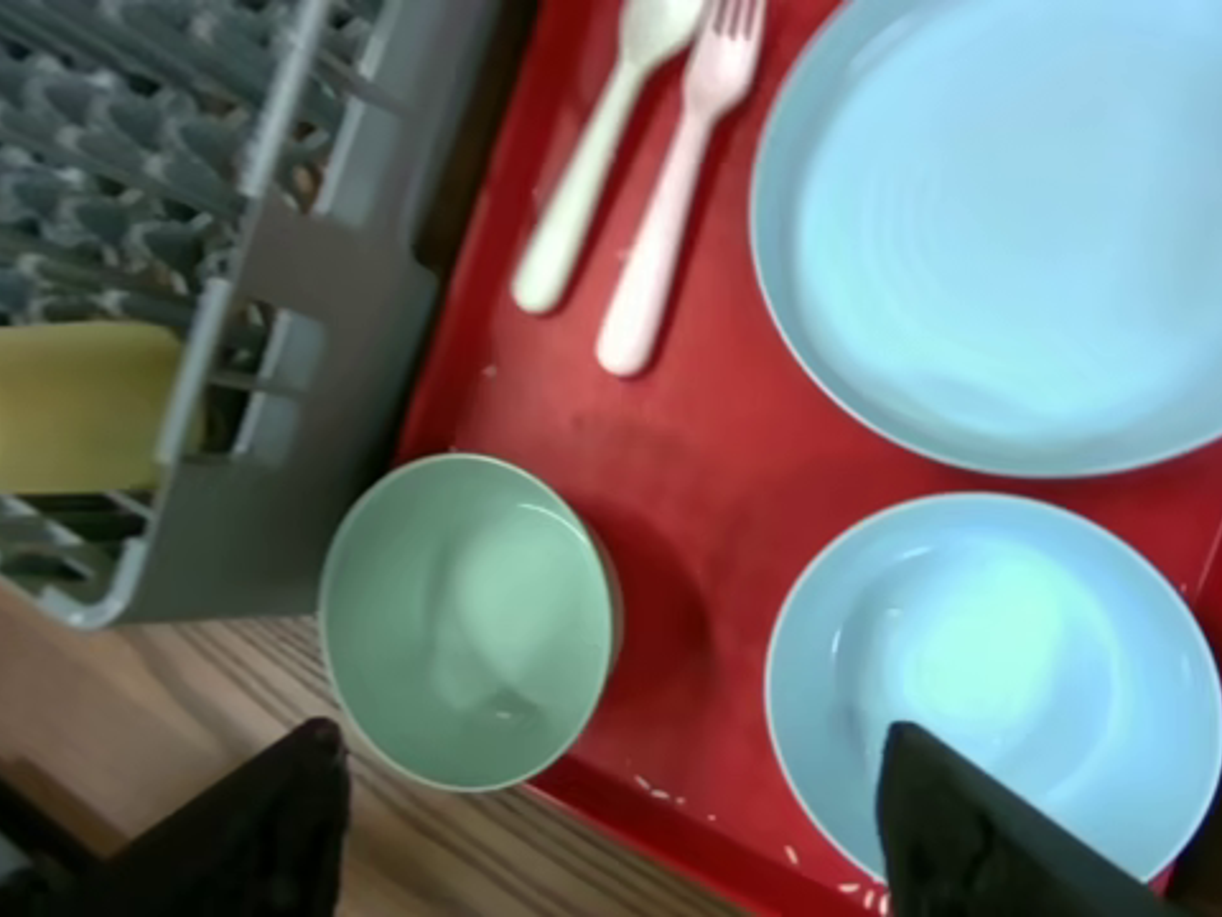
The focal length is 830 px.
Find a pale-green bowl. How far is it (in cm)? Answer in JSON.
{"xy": [469, 597], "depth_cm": 34.2}
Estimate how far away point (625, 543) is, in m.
0.322
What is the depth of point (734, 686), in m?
0.303
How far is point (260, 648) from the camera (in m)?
0.385
